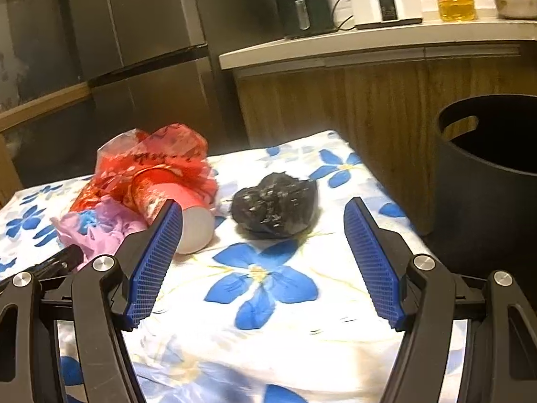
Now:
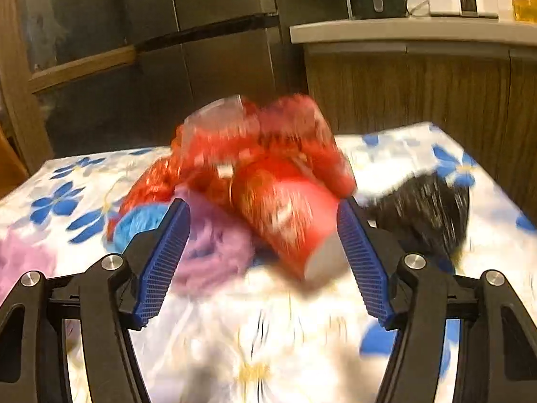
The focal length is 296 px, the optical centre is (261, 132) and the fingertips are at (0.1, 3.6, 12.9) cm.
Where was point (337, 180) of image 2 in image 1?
[203, 183]
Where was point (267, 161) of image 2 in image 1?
[147, 173]
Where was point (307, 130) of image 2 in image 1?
[191, 148]
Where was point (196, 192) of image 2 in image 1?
[116, 200]
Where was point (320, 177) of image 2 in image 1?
[188, 182]
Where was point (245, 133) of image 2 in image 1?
[130, 155]
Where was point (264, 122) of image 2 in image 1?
[149, 146]
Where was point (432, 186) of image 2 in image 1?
[274, 183]
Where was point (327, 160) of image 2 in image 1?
[193, 169]
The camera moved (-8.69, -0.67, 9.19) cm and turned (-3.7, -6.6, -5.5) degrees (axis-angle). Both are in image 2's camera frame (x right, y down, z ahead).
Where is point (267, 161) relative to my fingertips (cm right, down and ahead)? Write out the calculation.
Match in image 1: (147, 173)
Lens distortion: too large to triangulate
Depth by eye ~ 20.4 cm
Right of the camera = (x - centre x) * depth / focal length = (267 - 261) * 20.4 / 296 = 0.4 cm
Down from the camera = (y - centre y) * depth / focal length = (161 - 132) * 20.4 / 296 = 2.0 cm
Offset = (right, down, depth) - fingertips = (0.4, 2.0, 20.4) - (0.1, 3.6, 12.9) = (0.3, -1.6, 7.5) cm
Between the fingers? no
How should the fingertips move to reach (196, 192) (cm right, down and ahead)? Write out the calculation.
Match in image 1: (116, 200)
Lens distortion: too large to triangulate
Depth by eye ~ 24.6 cm
Right of the camera ~ -5.6 cm
Down from the camera ~ 5.2 cm
Offset = (right, down, depth) - fingertips = (-5.6, 5.2, 24.6) - (0.1, 3.6, 12.9) = (-5.7, 1.6, 11.7) cm
Between the fingers? no
